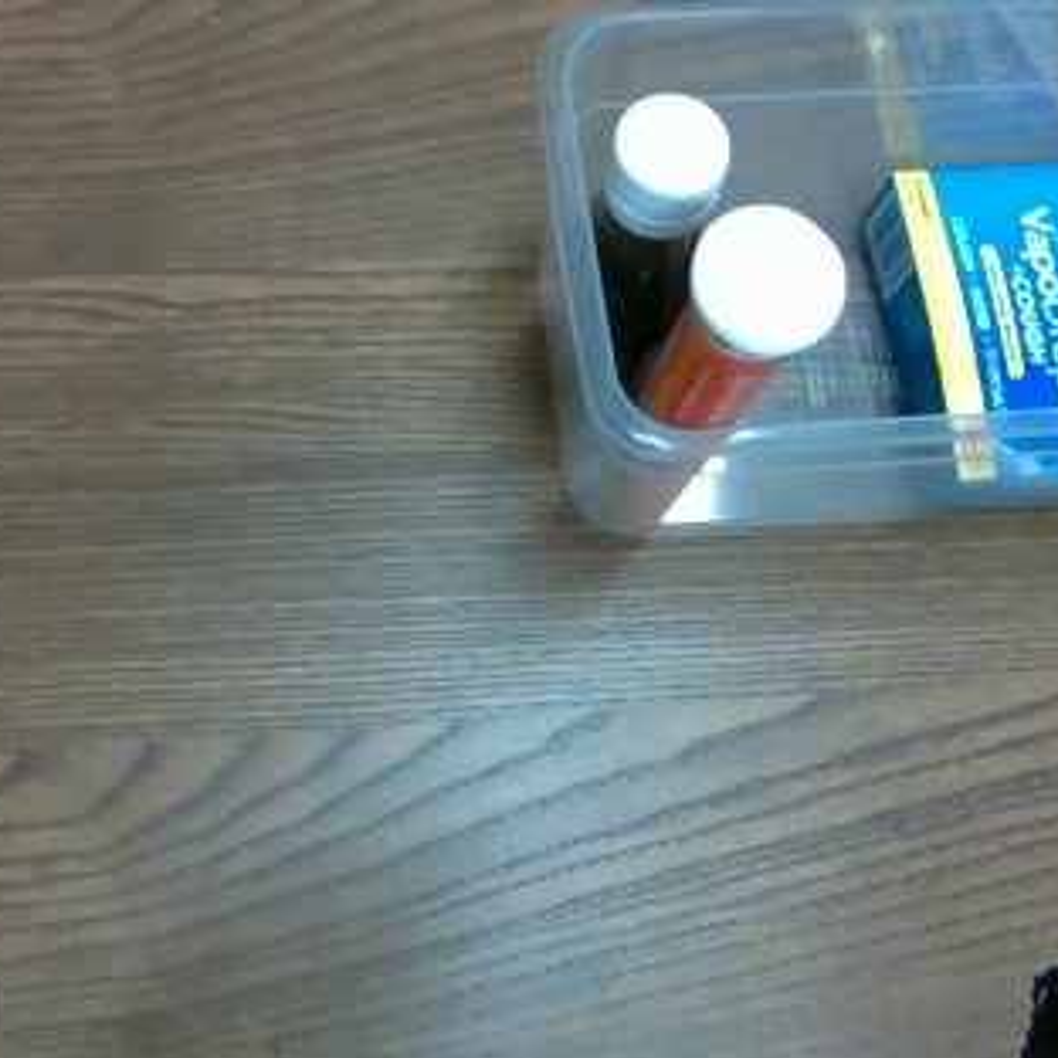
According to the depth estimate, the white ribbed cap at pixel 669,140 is 10.7 inches from the camera.
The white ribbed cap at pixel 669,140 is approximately 1.1 inches in width.
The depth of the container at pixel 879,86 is 13.1 inches.
